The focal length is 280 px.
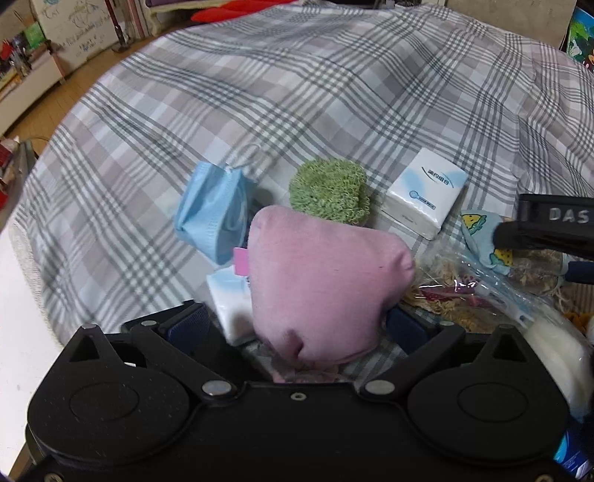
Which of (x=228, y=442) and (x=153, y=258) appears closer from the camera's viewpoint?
(x=228, y=442)

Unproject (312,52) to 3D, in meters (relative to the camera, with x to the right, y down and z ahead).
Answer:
(0.015, -0.237, 0.289)

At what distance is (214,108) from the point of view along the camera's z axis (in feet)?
0.86

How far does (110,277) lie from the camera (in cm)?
20.8

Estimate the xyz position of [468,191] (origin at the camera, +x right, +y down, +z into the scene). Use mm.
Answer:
(162, -49, 230)

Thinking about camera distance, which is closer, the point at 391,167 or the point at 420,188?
the point at 420,188

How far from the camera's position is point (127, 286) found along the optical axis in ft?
0.68

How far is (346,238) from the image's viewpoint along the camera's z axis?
0.403 feet

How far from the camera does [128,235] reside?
220mm

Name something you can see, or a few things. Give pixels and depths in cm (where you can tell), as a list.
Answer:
- plaid bedcover [297,92]: 27.0 cm
- folded blue face mask [213,211]: 18.5 cm
- white tissue pack [232,300]: 17.2 cm
- white worktop [22,296]
- pink pouch [326,285]: 11.1 cm

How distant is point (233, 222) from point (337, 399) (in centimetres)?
14.8

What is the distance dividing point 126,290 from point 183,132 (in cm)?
17.0

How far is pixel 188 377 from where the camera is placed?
0.06 metres

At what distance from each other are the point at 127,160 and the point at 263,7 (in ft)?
2.76

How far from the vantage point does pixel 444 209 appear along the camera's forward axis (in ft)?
0.64

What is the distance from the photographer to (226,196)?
189mm

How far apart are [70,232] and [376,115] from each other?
0.37 meters

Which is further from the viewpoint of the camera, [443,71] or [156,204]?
[443,71]
